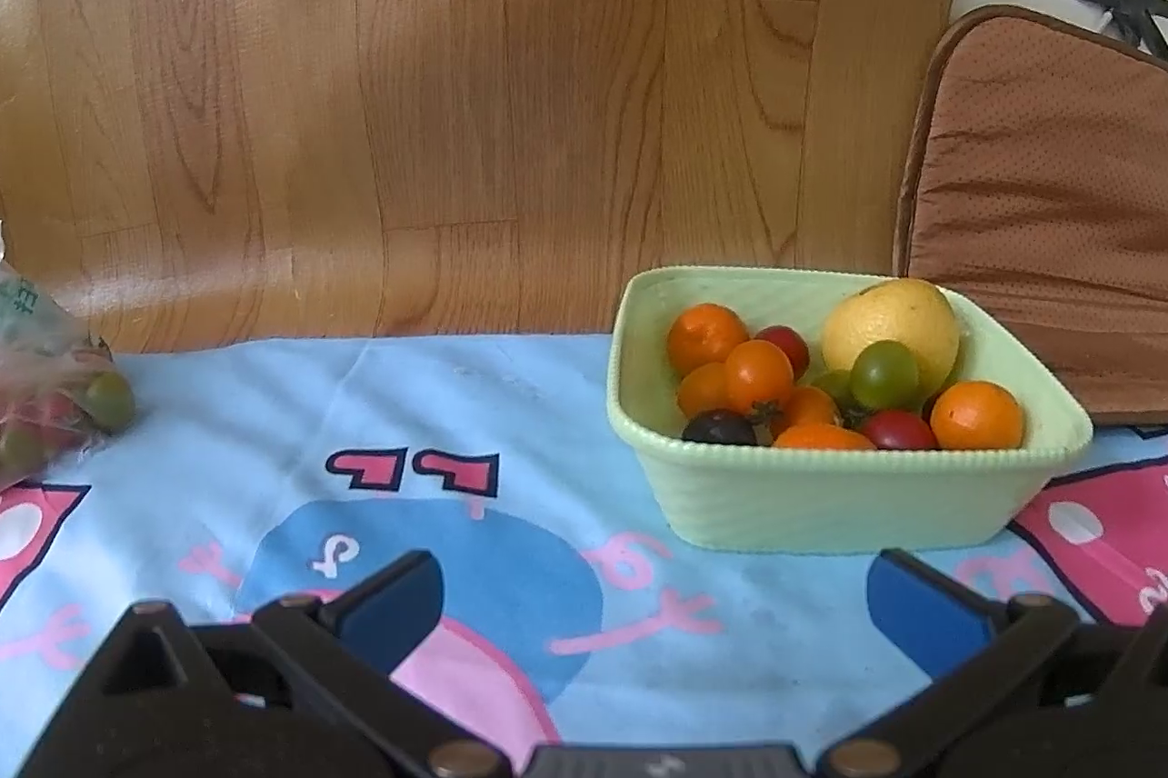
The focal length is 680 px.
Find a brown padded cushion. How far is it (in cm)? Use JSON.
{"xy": [1093, 248], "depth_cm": 42.6}
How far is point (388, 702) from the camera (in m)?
0.069
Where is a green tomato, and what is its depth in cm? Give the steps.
Location: (885, 374)
Edges: (882, 340), (885, 410)
Size in the image = √((885 − 882)² + (410 − 340)²) = 70 px
Physical size ≈ 2.9 cm
Depth = focal length × physical size ÷ size in the image = 680 × 2.9 ÷ 70 = 28.2 cm
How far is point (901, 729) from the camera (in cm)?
6.3
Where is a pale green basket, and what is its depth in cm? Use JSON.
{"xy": [839, 502], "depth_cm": 20.4}
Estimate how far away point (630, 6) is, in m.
0.330
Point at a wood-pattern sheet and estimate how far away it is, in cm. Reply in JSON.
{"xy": [464, 46], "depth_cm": 33.5}
